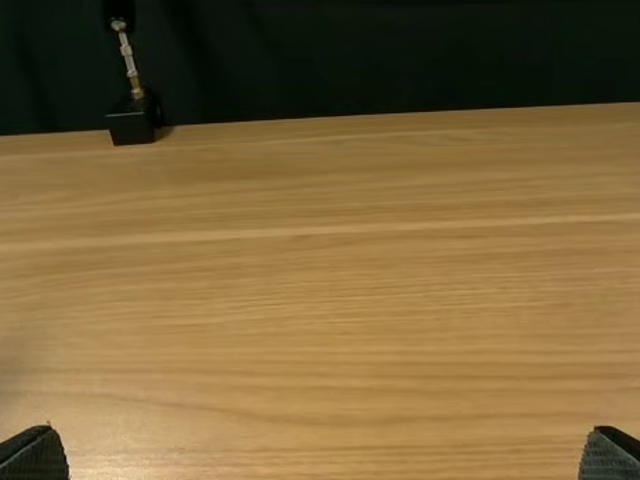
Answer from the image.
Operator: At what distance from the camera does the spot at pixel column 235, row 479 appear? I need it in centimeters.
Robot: Approx. 24.7 cm.
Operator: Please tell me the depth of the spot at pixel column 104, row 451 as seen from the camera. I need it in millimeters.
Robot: Approx. 264 mm.
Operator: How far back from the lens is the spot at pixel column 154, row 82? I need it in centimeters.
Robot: Approx. 70.5 cm.
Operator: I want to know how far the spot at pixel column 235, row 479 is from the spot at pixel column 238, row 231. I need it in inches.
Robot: Approx. 8.5 in.
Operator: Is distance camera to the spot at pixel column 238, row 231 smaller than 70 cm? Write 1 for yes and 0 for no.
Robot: 1
